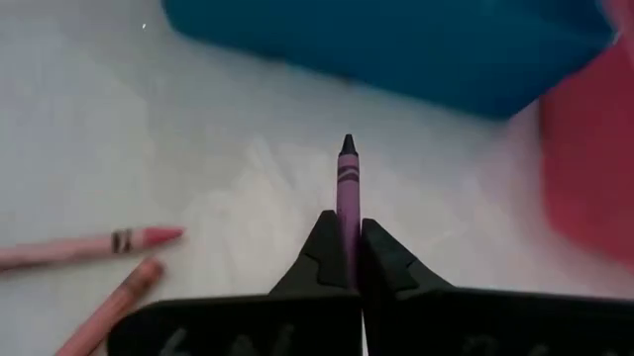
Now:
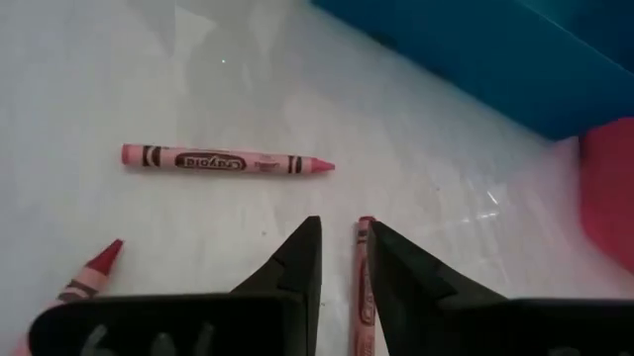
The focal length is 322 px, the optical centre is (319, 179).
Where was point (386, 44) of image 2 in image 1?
[274, 58]
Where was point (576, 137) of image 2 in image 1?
[534, 107]
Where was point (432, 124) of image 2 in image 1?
[331, 139]
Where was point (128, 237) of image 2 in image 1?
out of view
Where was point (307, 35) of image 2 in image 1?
[169, 72]
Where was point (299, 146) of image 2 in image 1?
[140, 213]
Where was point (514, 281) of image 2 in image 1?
hidden
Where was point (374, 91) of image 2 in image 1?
[254, 117]
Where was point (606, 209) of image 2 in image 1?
[577, 193]
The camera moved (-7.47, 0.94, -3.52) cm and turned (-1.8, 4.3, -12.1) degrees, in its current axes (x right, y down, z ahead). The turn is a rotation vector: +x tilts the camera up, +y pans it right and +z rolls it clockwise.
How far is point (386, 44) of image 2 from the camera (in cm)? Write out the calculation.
Match in image 1: (274, 58)
Lens distortion: small
With the camera's turn undone = (274, 58) rotated by (1.8, -4.3, 12.1) degrees = (277, 36)
Disparity in x = 277 − 386 = -109 px
Pixels from centre = 277 − 319 = -42 px
Depth = (focal length × move right − pixels from centre × move ahead) ÷ disparity = (322 × (-7.47) − (-42) × (-3.52)) ÷ (-109) = (-2405.34 − 147.84) ÷ (-109) = -2553.18 ÷ (-109) = 23.4 cm
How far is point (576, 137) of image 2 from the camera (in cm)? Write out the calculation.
Match in image 1: (534, 107)
Lens distortion: small
With the camera's turn undone = (534, 107) rotated by (1.8, -4.3, 12.1) degrees = (512, 142)
Disparity in x = 512 − 576 = -64 px
Pixels from centre = 512 − 319 = 193 px
Depth = (focal length × move right − pixels from centre × move ahead) ÷ disparity = (322 × (-7.47) − 193 × (-3.52)) ÷ (-64) = (-2405.34 − (-679.36)) ÷ (-64) = -1725.98 ÷ (-64) = 27.0 cm
